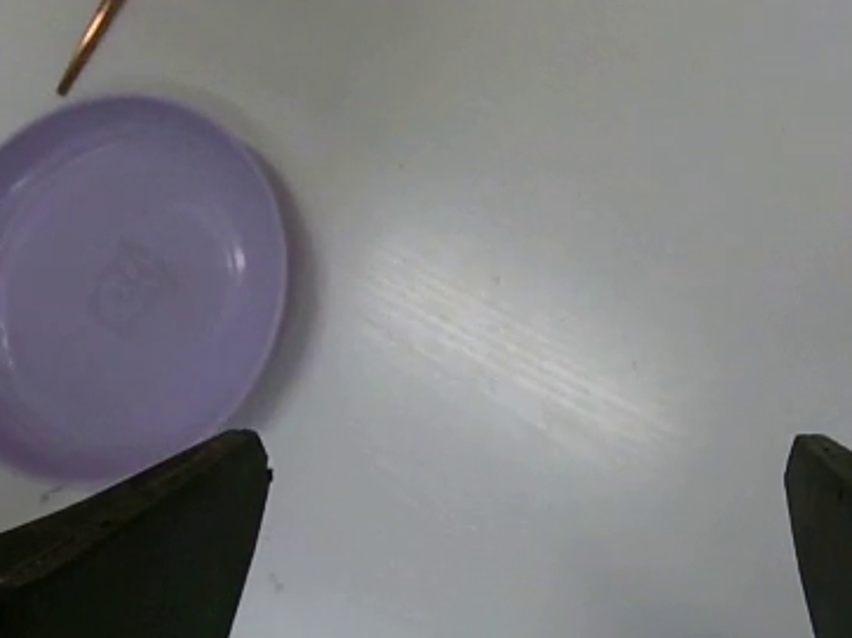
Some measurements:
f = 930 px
In a straight line, how far is the purple plate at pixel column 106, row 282 from the fingertips? About 16.0 inches straight-line.
